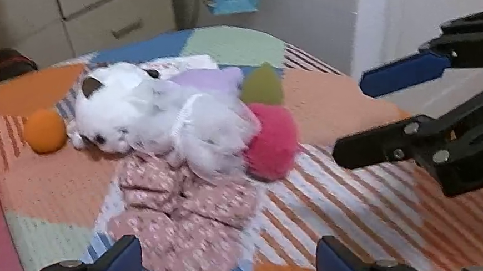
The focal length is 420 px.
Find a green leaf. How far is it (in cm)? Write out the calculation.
Location: (262, 86)
Edge pixels: (243, 82), (281, 84)
Size in the image = √((281 - 243)² + (84 - 82)²) = 38 px
Actual size ≈ 3.5 cm
Depth = focal length · actual size / size in the image = 420 · 3.5 / 38 = 38.7 cm
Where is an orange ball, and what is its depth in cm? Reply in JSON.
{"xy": [46, 129], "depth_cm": 35.2}
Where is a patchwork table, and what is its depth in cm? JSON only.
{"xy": [54, 188], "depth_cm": 33.0}
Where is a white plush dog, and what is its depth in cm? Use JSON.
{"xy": [154, 116], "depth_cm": 29.2}
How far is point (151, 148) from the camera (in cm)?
29.0
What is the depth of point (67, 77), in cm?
48.1
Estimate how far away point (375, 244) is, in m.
0.269
